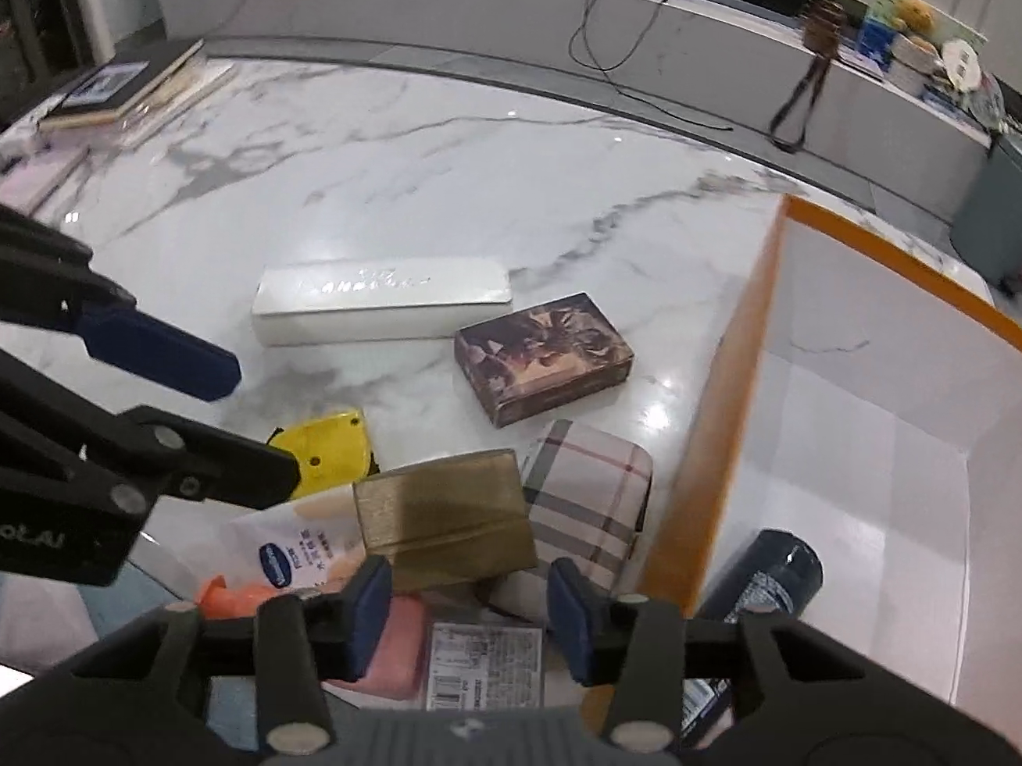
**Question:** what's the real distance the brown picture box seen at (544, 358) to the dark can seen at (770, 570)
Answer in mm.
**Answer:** 161

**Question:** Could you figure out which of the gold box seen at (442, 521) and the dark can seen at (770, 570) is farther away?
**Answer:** dark can

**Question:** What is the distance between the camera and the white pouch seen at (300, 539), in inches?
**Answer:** 9.8

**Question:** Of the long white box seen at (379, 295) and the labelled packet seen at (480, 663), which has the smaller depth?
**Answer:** labelled packet

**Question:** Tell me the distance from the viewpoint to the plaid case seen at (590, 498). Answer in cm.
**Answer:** 27.0

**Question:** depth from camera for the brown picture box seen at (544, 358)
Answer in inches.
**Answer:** 12.4

